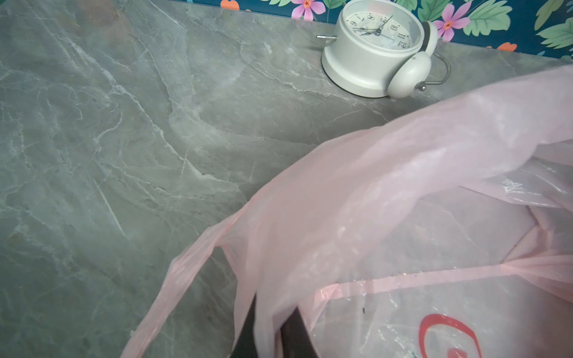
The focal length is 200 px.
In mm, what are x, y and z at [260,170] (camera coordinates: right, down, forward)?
(-16, -9, 204)

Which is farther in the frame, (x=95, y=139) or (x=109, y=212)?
(x=95, y=139)

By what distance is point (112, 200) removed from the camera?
17.9cm

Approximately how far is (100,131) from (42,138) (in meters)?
0.052

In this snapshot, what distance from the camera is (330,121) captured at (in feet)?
0.785

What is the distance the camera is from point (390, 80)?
24.3 centimetres

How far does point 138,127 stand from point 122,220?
0.094m

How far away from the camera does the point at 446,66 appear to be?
30.6 centimetres

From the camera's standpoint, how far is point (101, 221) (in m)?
0.171

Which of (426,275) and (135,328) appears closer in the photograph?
(135,328)

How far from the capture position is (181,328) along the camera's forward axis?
0.480 ft

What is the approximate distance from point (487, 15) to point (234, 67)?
0.427 m

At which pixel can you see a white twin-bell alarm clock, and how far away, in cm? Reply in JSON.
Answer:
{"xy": [372, 52], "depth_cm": 22.1}

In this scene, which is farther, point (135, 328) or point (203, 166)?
point (203, 166)

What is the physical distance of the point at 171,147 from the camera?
20.6 cm

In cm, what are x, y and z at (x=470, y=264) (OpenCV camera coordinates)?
(17.5, 7.1, 18.0)

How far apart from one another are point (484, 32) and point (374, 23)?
10.60 inches

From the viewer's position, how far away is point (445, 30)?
35.4 centimetres
